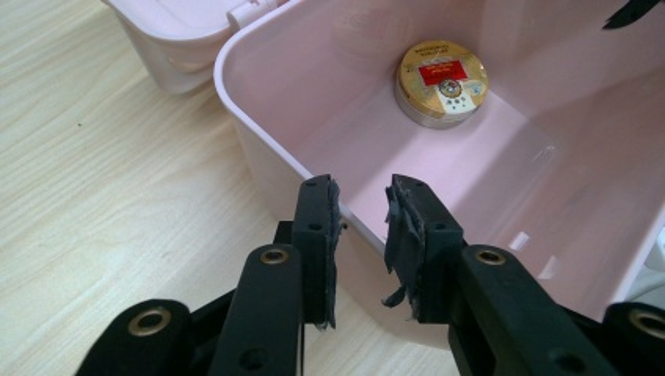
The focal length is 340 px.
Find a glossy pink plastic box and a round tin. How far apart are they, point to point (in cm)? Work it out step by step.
Glossy pink plastic box: pixel (543, 173), depth ≈ 26.4 cm
Round tin: pixel (441, 85), depth ≈ 25.7 cm
Difference across the image ≈ 10.5 cm
Depth difference = 26.4 - 25.7 = 0.7 cm
Straight-line distance = √(difference across the image² + depth difference²) = √(10.5² + 0.7²) = 10.5 cm
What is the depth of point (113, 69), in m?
0.271
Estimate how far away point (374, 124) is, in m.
0.268
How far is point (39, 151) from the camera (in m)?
0.240
